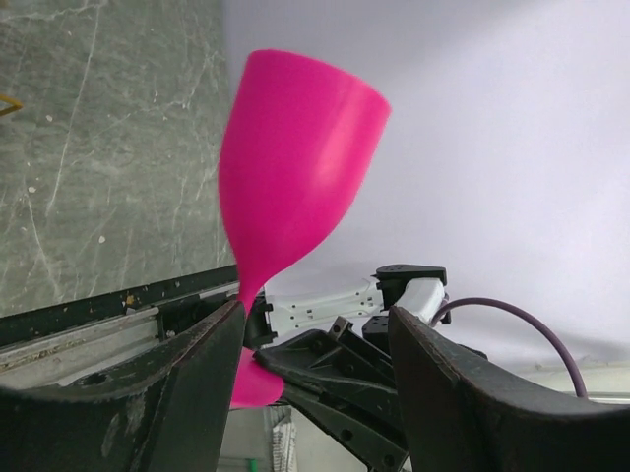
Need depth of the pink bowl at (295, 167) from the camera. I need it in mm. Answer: 173 millimetres
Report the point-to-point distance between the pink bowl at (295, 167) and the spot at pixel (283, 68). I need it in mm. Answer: 44 millimetres
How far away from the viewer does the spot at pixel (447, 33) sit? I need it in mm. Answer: 811 millimetres
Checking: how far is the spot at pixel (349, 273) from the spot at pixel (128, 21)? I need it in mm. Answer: 645 millimetres
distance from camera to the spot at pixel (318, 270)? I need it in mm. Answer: 922 millimetres
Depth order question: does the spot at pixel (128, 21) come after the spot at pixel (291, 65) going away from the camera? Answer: Yes
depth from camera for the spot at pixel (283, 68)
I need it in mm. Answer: 170 millimetres
